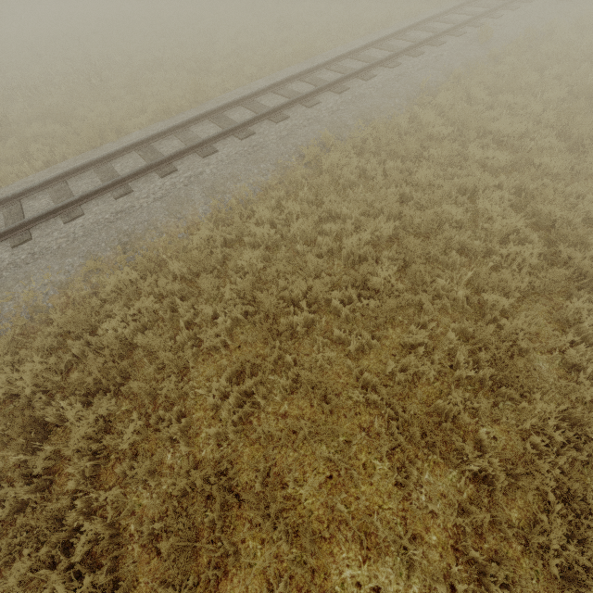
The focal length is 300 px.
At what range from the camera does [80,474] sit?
4164 mm

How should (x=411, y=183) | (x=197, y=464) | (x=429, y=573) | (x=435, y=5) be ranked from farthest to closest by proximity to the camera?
(x=435, y=5)
(x=411, y=183)
(x=197, y=464)
(x=429, y=573)

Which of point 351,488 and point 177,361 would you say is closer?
point 351,488

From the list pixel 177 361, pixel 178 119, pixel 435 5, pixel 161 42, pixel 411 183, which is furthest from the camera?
pixel 161 42

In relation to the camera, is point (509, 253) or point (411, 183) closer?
point (509, 253)

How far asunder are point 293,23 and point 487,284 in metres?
18.4

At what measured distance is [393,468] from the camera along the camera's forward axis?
3877 mm

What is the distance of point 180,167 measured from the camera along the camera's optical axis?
307 inches

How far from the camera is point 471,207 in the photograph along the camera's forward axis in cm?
654

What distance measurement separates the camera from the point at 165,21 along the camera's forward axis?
1995 centimetres

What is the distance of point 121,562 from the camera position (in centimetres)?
370

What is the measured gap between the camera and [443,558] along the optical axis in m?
3.41

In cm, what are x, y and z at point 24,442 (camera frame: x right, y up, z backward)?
(-383, -206, -418)

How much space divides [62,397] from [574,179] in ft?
37.3

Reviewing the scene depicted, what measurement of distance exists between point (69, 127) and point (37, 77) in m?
6.86

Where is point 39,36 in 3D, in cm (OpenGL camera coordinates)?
(-1778, 1797, -2050)

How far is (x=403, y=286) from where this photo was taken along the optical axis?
5.12 meters

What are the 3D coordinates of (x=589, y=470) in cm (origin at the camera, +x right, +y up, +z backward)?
(368, -218, -372)

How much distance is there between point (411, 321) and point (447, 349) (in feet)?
2.35

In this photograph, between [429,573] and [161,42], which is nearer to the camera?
[429,573]

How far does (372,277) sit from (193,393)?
11.8 ft

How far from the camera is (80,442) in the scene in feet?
13.6

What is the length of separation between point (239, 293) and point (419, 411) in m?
3.66
